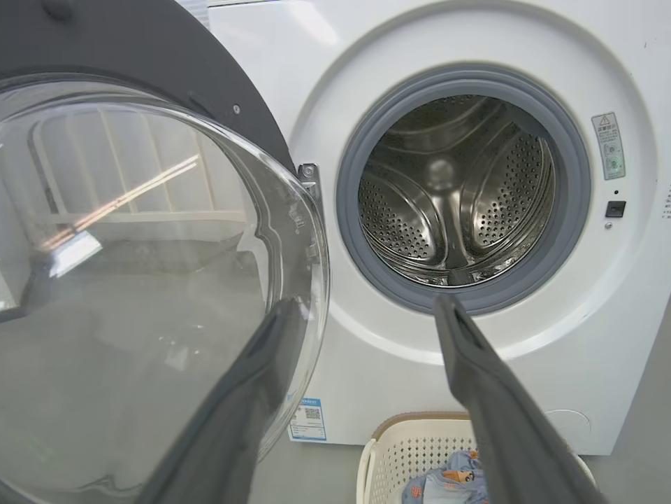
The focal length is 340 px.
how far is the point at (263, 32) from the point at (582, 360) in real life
roughly 59.2 centimetres
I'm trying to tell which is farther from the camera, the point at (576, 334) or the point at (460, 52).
The point at (576, 334) is the farther one.
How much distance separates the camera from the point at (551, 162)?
Depth: 40.6 centimetres.
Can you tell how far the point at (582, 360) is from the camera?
Somewhere near 46.1 centimetres.
